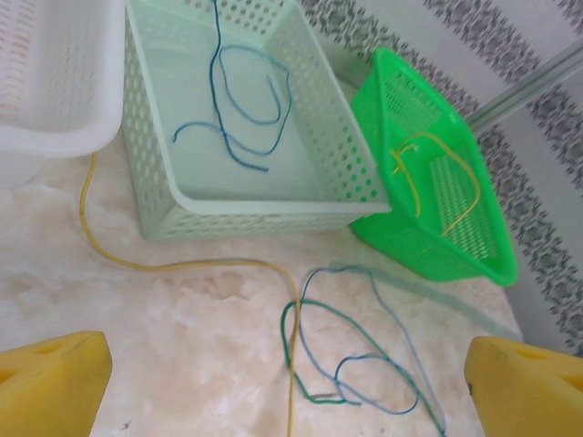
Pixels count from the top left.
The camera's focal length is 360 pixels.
Q1. How far to go forward till I'm level with the white basket at [322, 184]?
A1. 360 millimeters

Q2. Which way is the white basket at [322, 184], left or right of the gripper jaws?
A2. right

